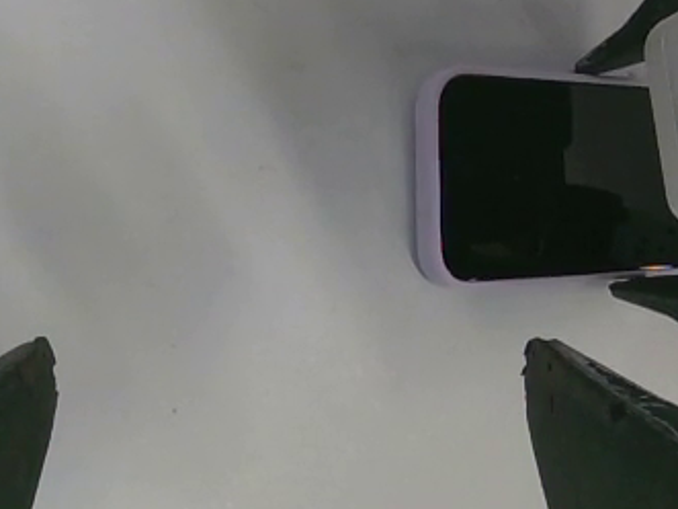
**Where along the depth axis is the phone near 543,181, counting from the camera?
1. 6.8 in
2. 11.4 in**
2. 11.4 in

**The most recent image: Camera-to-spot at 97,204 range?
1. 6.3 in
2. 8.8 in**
2. 8.8 in

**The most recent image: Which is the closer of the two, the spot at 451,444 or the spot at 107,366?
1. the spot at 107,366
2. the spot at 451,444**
1. the spot at 107,366

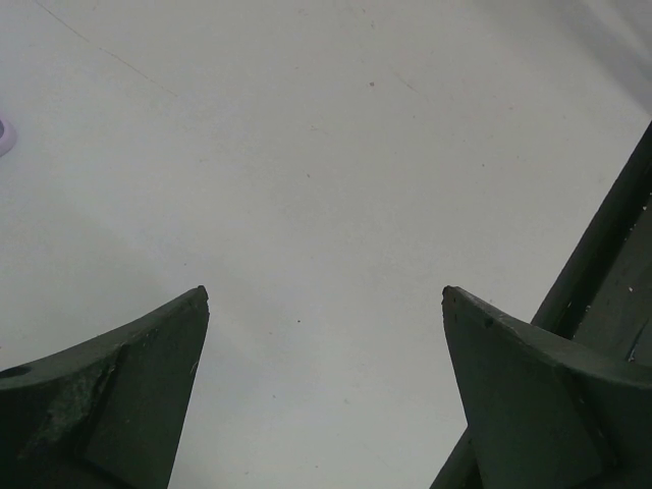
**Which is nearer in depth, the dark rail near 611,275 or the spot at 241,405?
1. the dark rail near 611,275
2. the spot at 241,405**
2. the spot at 241,405

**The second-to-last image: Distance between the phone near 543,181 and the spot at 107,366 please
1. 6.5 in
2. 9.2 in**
1. 6.5 in

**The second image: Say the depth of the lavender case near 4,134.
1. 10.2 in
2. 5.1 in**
1. 10.2 in

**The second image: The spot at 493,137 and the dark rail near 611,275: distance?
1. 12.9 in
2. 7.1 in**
2. 7.1 in

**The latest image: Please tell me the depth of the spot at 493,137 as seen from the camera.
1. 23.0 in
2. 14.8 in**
2. 14.8 in

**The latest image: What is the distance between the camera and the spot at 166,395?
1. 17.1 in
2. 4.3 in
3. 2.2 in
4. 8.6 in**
2. 4.3 in

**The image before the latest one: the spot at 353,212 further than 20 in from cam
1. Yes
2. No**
2. No

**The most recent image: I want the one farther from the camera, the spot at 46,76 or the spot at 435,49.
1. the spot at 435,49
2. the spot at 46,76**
1. the spot at 435,49

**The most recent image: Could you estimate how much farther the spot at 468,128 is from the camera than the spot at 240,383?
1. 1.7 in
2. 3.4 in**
2. 3.4 in

